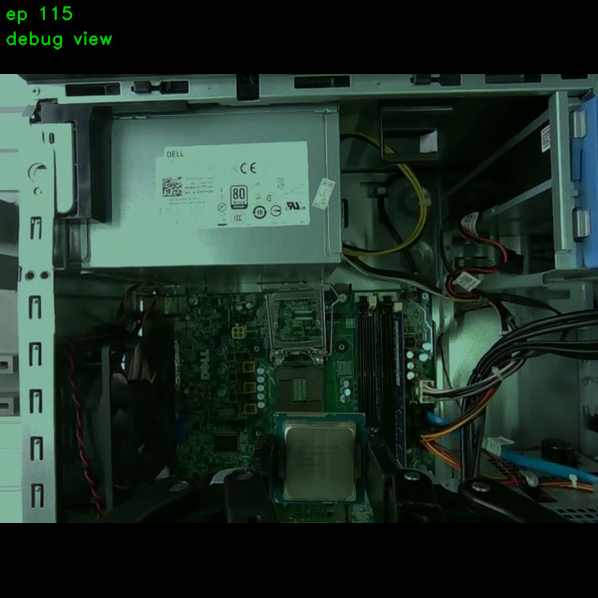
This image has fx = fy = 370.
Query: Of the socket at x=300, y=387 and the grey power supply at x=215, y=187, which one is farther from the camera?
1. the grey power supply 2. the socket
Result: 2
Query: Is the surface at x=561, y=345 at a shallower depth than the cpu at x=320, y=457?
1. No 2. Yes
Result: 1
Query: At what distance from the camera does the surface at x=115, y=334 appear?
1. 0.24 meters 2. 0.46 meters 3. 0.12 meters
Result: 1
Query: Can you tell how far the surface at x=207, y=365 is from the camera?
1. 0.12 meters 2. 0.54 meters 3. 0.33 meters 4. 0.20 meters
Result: 3
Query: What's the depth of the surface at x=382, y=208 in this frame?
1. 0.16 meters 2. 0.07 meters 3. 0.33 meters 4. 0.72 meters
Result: 3
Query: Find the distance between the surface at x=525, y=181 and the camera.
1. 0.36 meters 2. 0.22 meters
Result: 2
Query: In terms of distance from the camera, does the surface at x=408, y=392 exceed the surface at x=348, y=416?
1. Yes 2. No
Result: 1
